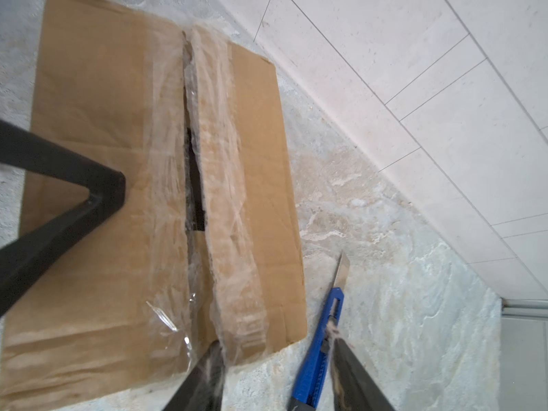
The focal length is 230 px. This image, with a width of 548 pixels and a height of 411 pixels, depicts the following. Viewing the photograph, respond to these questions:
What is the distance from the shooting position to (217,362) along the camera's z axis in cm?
7.2

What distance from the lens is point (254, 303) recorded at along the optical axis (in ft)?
0.36

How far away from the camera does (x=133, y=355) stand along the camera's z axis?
86mm

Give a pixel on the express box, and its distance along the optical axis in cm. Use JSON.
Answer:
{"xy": [121, 274], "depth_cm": 9.4}

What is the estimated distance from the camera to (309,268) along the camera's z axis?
324mm

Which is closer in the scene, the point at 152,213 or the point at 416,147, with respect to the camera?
the point at 152,213

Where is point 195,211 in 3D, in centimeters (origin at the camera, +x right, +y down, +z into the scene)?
(-3.9, 0.3, 11.5)

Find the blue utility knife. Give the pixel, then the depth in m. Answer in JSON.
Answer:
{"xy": [315, 352], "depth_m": 0.278}

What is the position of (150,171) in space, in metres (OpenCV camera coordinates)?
(-0.060, -0.015, 0.113)

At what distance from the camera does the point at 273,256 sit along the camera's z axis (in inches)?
5.01

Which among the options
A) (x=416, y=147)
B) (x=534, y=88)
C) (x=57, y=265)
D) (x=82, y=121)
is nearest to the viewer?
(x=57, y=265)

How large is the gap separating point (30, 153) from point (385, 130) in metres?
0.46

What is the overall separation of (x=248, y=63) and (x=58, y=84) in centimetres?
10.1

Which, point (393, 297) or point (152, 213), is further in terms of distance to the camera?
point (393, 297)

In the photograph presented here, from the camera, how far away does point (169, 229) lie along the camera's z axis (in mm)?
107

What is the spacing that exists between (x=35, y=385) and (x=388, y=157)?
510mm

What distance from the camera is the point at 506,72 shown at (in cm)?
30.5

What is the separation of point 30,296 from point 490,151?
1.723 feet

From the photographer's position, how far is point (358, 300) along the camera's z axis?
345 millimetres
